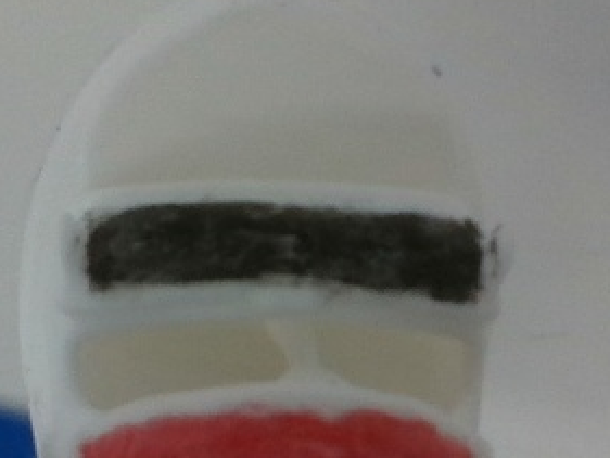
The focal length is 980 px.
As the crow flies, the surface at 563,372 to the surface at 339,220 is 13 centimetres.
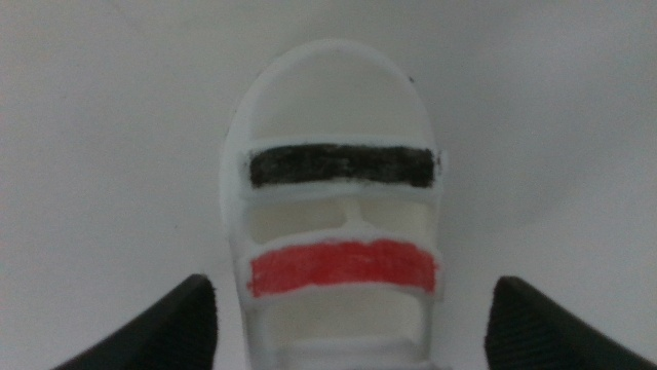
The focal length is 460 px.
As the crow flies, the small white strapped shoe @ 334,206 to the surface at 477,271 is 7 centimetres.
